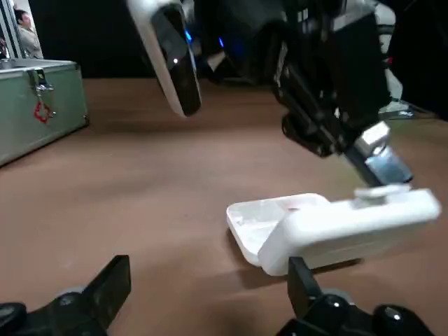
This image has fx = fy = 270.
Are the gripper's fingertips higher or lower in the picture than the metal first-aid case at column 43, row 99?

Lower

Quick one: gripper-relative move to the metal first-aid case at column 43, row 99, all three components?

Left 11.2 inches, up 5.1 inches and forward 11.1 inches

